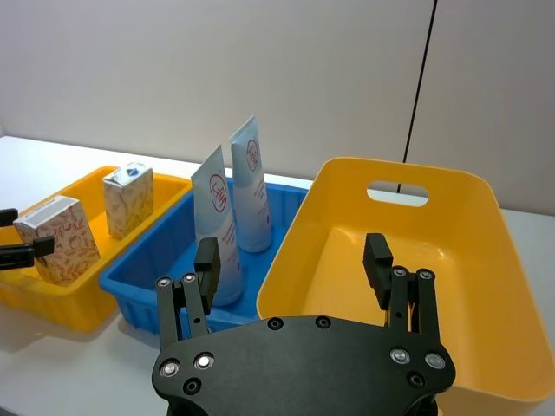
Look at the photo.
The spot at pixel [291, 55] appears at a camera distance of 0.52 m.
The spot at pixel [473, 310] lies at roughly 0.33 m from the camera.
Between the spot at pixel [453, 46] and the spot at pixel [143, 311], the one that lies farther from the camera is the spot at pixel [453, 46].
